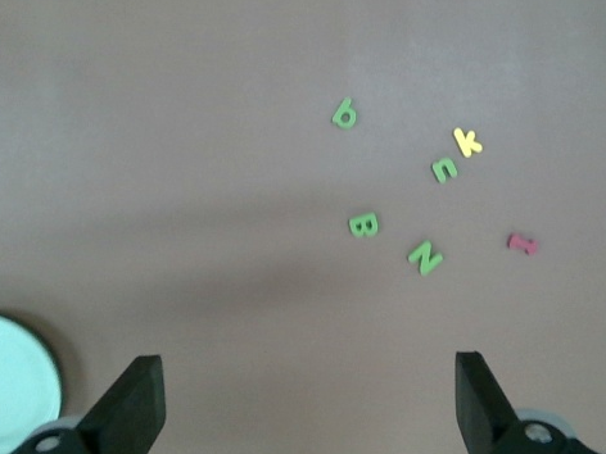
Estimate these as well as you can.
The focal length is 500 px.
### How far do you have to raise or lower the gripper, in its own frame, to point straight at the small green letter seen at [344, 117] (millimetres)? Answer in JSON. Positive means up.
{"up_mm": 84}

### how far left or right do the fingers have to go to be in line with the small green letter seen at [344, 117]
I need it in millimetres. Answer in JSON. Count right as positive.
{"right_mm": 17}

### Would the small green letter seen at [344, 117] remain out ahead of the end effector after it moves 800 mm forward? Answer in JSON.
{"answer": false}

